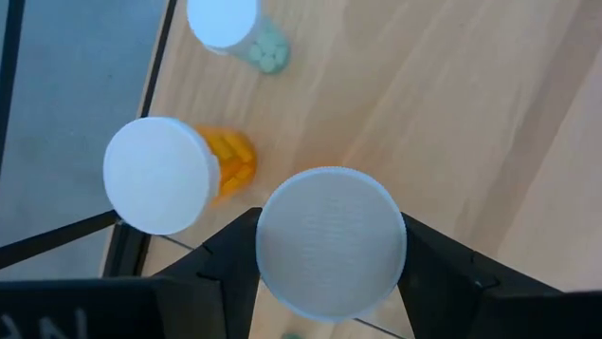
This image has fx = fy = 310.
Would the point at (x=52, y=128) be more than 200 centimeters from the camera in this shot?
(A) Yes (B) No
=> B
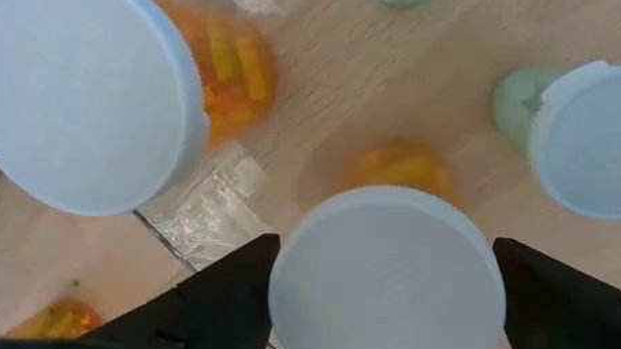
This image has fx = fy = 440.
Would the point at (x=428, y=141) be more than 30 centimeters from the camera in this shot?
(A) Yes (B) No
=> B
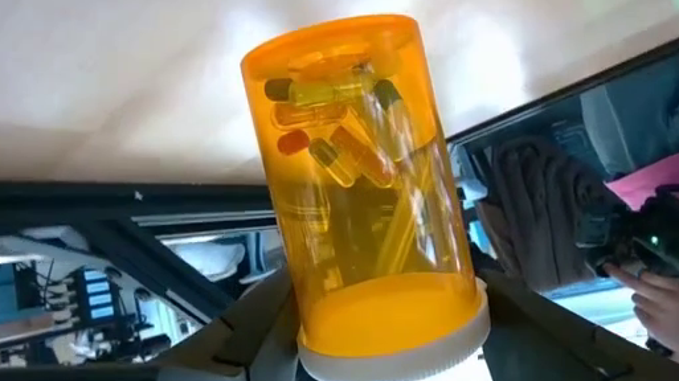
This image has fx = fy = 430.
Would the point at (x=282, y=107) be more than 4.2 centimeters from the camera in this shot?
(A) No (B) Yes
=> B
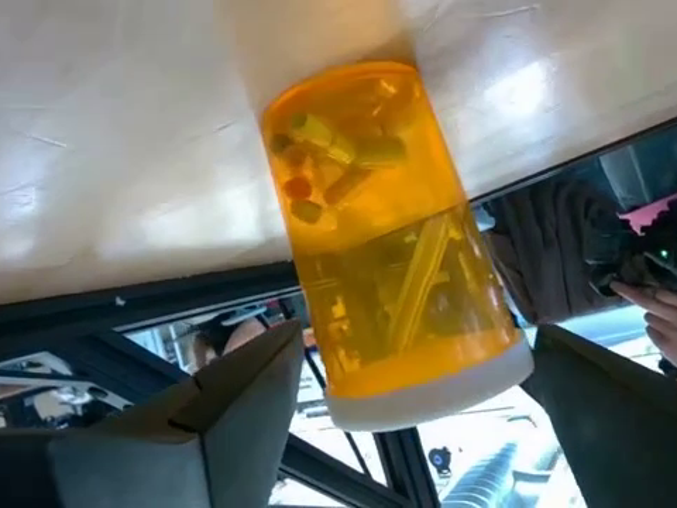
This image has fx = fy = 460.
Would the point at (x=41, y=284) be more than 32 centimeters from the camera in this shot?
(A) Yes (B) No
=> B
